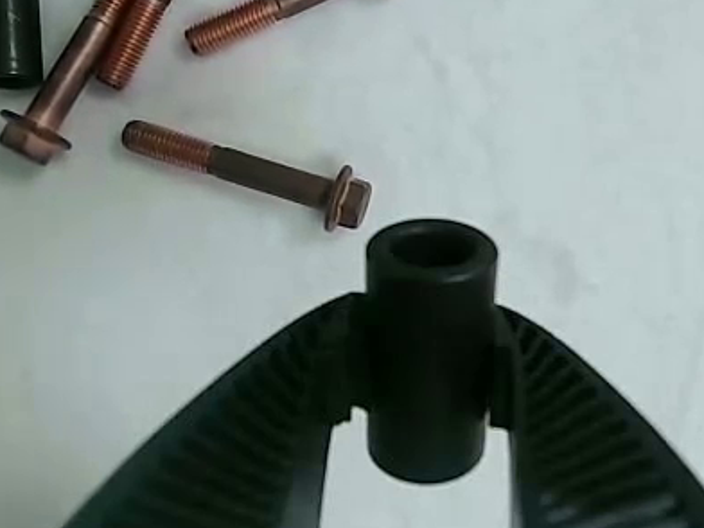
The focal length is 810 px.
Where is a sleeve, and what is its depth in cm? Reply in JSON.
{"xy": [431, 320], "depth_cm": 12.6}
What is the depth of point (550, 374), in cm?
11.9
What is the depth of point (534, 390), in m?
0.114
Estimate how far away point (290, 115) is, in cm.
24.9
